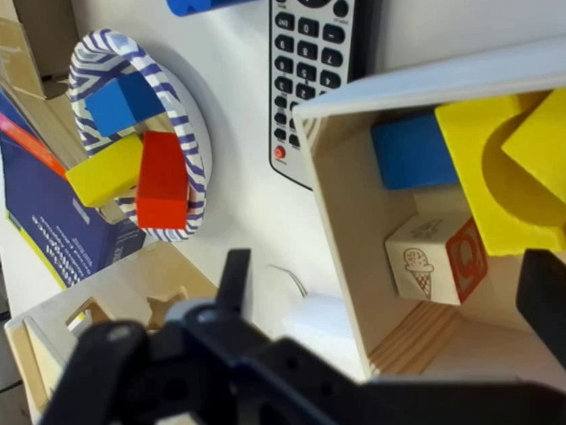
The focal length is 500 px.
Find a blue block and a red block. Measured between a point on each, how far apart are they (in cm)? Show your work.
Blue block: at (414, 160), depth ≈ 20.8 cm
Red block: at (161, 189), depth ≈ 30.6 cm
Offset in the image plane ≈ 13.1 cm
Depth offset = 30.6 − 20.8 = 9.8 cm
Total distance = √(offset in the image plane² + depth offset²) = √(13.1² + 9.8²) = 16.4 cm
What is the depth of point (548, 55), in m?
0.146
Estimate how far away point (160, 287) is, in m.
0.403
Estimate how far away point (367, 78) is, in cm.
21.0
